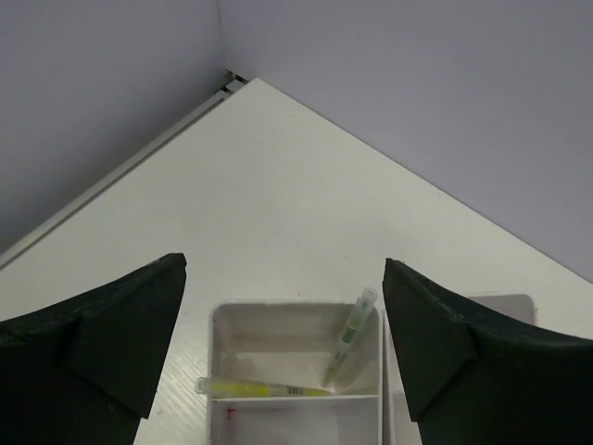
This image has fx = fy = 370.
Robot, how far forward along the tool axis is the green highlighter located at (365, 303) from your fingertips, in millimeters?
16

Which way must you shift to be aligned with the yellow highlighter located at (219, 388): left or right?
left

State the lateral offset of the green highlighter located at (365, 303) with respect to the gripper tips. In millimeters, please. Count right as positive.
+45

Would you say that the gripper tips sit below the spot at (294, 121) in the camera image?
yes

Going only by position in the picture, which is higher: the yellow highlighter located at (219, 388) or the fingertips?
the fingertips

